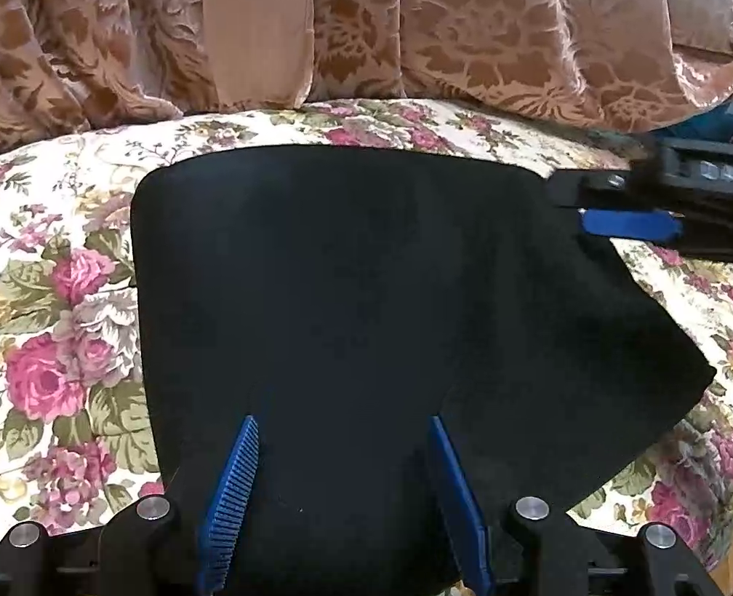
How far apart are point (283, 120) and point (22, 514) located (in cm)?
43.1

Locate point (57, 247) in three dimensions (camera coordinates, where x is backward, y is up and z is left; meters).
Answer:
(-0.266, 0.038, 0.222)

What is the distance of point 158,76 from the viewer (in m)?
0.427

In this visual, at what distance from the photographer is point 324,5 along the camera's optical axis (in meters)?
0.435

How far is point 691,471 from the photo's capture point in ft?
0.734

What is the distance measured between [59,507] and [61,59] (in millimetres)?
450

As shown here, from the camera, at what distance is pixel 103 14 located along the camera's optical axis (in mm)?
300

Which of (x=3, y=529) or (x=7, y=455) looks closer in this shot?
(x=3, y=529)

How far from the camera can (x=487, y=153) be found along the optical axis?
517 millimetres

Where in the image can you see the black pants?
(366, 337)

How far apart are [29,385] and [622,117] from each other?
767 millimetres

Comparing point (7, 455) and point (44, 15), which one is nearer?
point (7, 455)

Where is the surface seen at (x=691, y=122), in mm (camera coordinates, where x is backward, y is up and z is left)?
(-673, 355, -653)

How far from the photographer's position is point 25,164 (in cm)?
33.1

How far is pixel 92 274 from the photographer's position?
254mm

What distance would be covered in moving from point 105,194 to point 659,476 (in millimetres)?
456

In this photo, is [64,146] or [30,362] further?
[64,146]

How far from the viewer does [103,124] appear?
1.402ft
